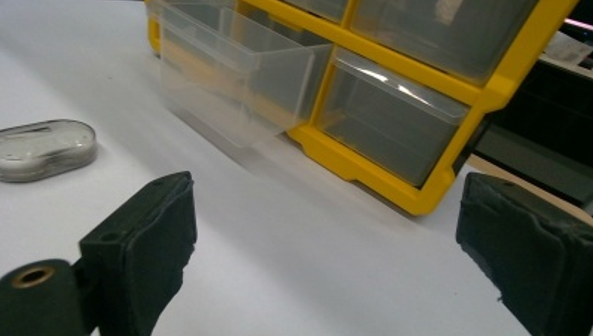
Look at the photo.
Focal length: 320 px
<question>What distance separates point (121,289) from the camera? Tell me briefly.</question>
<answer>From the viewpoint of this photo, point (121,289) is 6 cm away.</answer>
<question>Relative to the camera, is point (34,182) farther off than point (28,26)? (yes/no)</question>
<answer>no</answer>
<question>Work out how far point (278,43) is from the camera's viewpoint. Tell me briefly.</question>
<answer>From the lens, point (278,43) is about 28 cm away.</answer>
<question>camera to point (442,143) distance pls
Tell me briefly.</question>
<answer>Point (442,143) is at a depth of 25 cm.</answer>
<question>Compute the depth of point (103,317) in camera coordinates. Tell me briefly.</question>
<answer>The camera sees point (103,317) at a depth of 6 cm.</answer>
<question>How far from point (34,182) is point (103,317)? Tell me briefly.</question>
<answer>The distance from point (103,317) to point (34,182) is 20 cm.</answer>
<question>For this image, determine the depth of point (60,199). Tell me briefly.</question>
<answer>In camera coordinates, point (60,199) has a depth of 21 cm.</answer>
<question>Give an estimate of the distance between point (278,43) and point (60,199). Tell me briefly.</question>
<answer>The distance separating point (278,43) and point (60,199) is roughly 20 cm.</answer>
